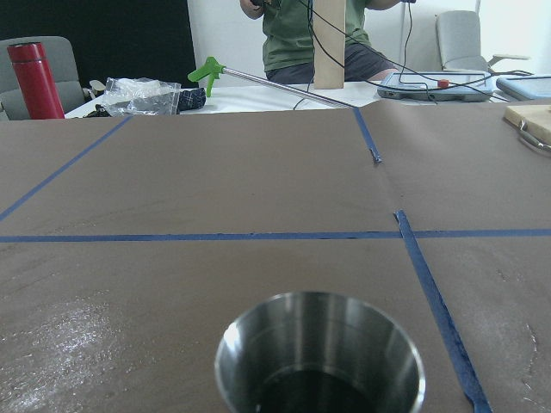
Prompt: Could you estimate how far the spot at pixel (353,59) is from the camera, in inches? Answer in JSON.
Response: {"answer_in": 58.8}

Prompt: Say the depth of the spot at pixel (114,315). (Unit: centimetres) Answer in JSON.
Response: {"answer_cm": 27.6}

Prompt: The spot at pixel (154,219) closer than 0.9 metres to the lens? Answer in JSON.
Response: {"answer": true}

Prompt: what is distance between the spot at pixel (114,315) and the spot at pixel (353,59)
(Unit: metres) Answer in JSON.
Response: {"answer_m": 1.427}

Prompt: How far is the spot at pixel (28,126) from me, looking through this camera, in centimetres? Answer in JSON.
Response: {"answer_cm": 70.5}

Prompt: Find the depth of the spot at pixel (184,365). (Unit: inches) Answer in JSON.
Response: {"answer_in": 9.3}

